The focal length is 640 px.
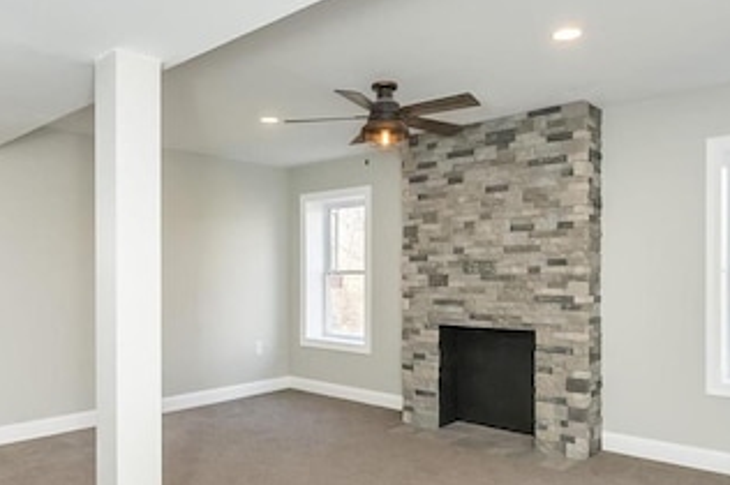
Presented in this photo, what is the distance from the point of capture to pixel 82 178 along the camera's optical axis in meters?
5.21

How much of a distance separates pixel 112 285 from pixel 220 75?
164 centimetres

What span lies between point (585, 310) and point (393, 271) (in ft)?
6.50

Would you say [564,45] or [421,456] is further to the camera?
[421,456]

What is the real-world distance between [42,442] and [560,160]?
14.1 feet

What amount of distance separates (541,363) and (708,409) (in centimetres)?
105

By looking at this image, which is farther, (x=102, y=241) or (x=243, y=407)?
(x=243, y=407)

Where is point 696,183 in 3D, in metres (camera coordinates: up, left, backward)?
(0.37, -2.13, -4.18)

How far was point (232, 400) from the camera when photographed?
20.1 ft

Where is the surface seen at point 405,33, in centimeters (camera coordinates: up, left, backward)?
(99, -19, -309)

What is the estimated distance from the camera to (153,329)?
8.57ft

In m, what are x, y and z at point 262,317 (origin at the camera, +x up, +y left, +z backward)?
(-0.79, 1.07, -6.55)

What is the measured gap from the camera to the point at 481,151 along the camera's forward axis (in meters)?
4.90

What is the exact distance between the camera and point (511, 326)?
4.70m

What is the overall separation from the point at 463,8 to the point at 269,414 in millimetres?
3927

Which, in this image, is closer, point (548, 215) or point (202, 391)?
point (548, 215)

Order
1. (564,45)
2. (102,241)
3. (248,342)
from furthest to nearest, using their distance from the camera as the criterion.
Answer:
(248,342) > (564,45) > (102,241)

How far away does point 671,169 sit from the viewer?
4.28 meters

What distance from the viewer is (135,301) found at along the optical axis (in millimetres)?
2542

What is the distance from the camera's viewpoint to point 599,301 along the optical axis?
14.8 ft

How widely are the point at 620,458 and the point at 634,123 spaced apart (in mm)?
2278

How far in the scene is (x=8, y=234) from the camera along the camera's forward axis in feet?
15.7

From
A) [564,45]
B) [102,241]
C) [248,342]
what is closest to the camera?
[102,241]
